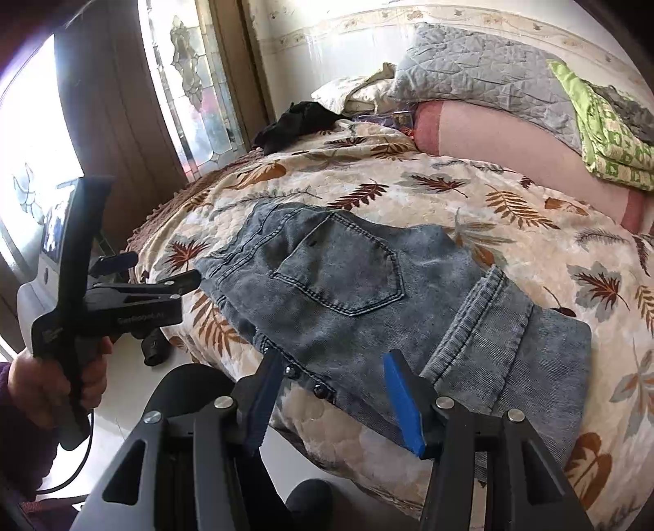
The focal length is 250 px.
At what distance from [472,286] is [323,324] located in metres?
0.16

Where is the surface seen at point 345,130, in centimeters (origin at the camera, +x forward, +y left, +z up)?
(73.7, -4.6, 53.8)

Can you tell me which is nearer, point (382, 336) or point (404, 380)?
point (404, 380)

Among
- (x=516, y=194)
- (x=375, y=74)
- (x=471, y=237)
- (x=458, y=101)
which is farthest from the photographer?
(x=375, y=74)

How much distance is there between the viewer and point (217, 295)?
0.28 m

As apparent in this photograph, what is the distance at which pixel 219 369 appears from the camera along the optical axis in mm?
316

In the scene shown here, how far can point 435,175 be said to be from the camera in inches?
19.41

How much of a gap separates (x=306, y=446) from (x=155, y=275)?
39.5 cm

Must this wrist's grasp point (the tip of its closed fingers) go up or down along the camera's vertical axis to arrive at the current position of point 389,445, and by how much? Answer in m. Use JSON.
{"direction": "down", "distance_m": 0.096}

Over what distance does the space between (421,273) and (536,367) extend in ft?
0.52

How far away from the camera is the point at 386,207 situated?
40.4cm

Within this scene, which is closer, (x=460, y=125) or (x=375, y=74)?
(x=460, y=125)

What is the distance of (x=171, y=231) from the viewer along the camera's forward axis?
0.46 m

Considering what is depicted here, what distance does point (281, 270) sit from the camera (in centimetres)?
26.7

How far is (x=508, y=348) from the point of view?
0.18 metres

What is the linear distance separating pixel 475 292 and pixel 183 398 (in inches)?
14.71

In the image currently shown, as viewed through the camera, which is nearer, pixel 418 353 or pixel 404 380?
pixel 404 380

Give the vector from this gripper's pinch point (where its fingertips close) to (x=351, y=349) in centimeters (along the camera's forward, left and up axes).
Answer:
(9.3, -1.7, -1.9)

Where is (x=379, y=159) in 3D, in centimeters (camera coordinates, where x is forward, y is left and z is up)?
(58.4, -12.5, 33.1)

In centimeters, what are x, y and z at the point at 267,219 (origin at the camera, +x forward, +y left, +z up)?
(33.0, 8.9, 9.3)

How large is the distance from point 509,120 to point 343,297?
2.275ft

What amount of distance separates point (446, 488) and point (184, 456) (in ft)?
0.27

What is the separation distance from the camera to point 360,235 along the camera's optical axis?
0.29 m

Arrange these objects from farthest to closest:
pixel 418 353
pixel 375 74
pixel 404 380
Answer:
pixel 375 74 → pixel 418 353 → pixel 404 380

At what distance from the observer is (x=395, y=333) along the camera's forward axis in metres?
0.23

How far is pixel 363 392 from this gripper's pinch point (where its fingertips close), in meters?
0.08

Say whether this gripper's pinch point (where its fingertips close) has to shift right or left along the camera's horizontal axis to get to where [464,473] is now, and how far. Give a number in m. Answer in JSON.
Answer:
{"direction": "right", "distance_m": 0.033}
